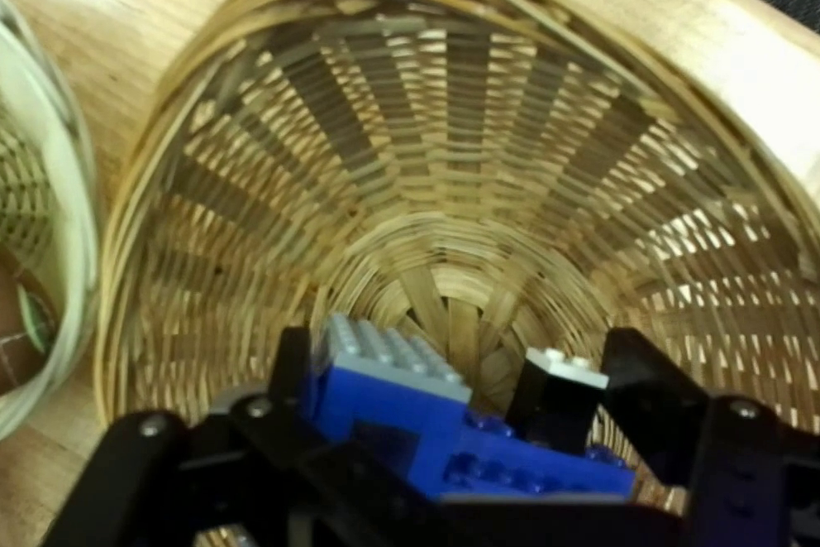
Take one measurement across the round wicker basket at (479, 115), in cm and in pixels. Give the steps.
Actual size ≈ 14.4 cm
Opposite edges: (115, 203), (814, 211)
Size in pixels = sqrt((814 - 115)^2 + (211 - 203)^2) = 699 px
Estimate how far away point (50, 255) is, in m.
0.192
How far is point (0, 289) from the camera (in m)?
0.155
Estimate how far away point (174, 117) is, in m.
0.125
